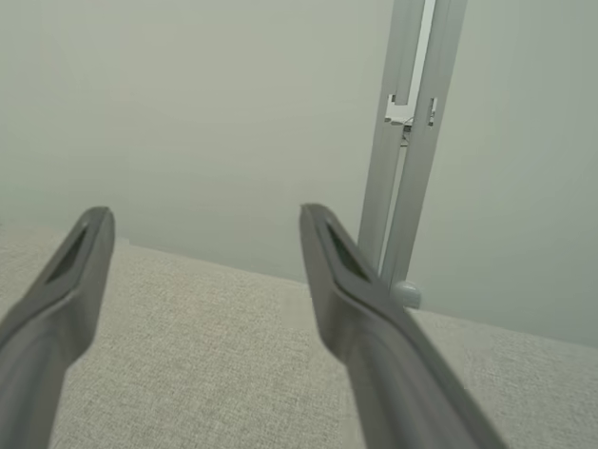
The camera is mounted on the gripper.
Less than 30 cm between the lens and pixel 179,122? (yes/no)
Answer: No
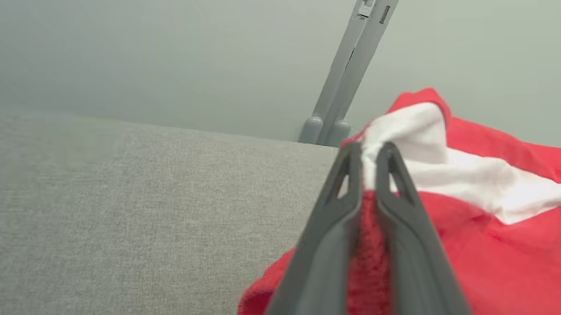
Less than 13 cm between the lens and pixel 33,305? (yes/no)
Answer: No
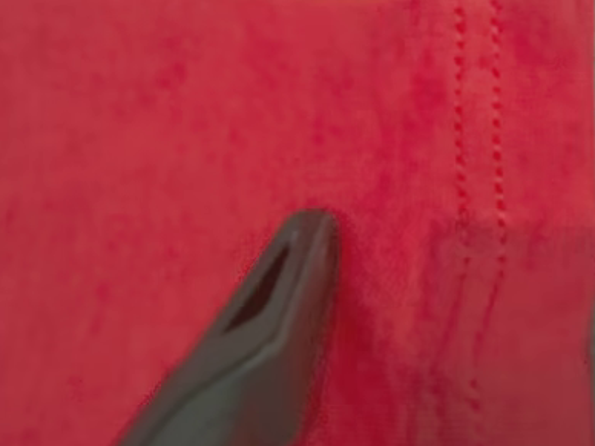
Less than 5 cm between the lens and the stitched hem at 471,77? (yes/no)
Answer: No
